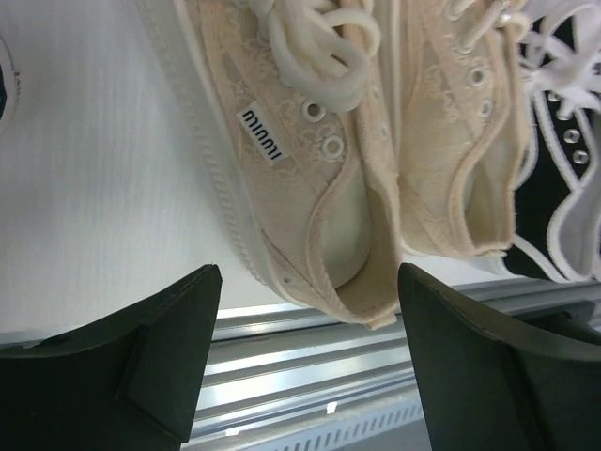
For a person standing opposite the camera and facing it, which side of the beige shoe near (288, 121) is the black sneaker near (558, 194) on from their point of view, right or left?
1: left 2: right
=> 1
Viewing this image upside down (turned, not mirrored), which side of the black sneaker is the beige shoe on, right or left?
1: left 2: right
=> 2
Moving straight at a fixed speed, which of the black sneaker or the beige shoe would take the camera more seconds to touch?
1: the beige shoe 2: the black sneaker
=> 2
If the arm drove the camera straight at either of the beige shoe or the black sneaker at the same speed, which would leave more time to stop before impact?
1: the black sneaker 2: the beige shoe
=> 1
